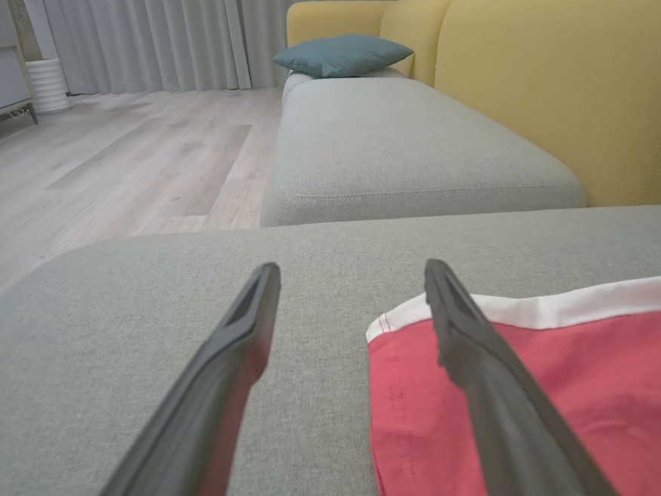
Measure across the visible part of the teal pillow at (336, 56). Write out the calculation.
Physical span: about 62.3 cm
Opposite edges: (277, 63), (410, 49)
Apparent span = sqrt((410 - 277)^2 + (63 - 49)^2) = 134 px
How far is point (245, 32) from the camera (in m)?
3.266
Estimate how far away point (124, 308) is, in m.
0.296
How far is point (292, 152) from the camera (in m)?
0.713
